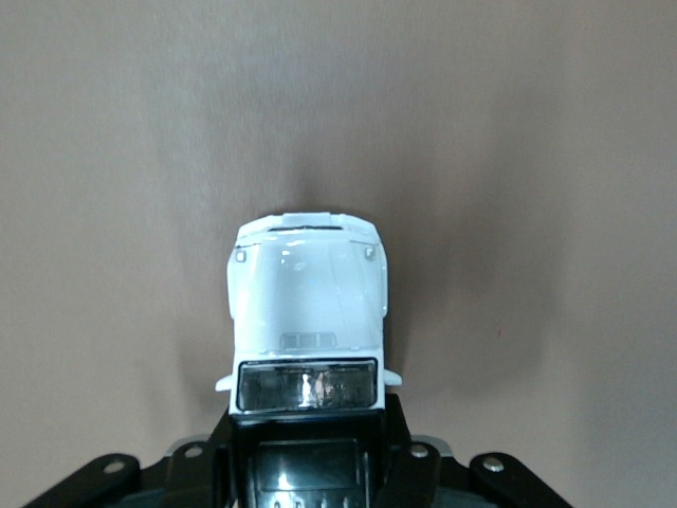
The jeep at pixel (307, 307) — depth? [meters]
0.132

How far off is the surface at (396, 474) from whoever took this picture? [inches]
3.9

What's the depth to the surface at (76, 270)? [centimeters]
14.8

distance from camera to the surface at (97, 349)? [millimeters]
155

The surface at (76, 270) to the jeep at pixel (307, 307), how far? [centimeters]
8.8

